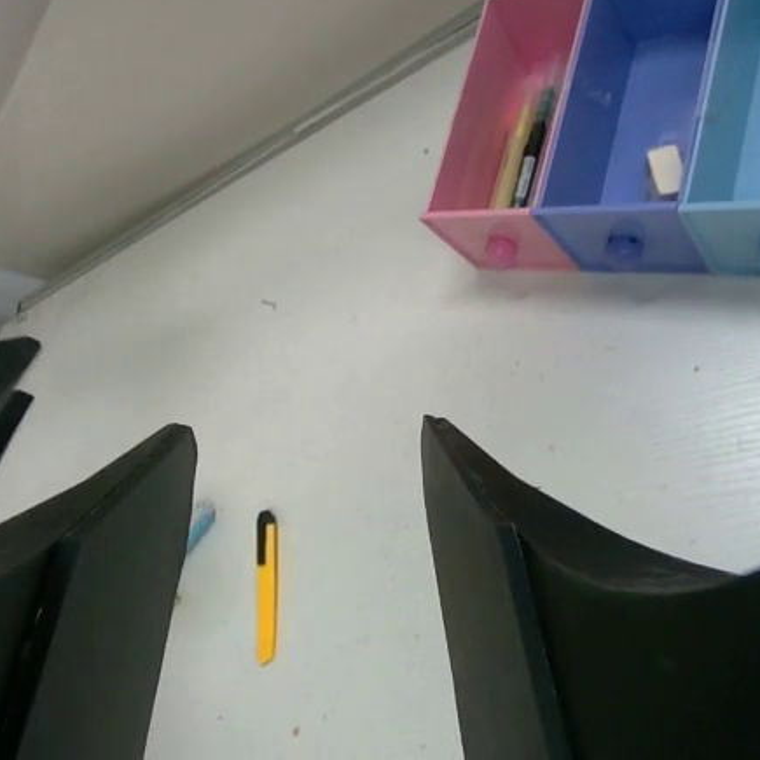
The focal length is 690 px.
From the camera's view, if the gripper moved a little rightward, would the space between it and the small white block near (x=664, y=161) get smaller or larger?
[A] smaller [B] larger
[A] smaller
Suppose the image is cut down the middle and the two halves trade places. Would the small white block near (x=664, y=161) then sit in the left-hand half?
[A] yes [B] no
[A] yes
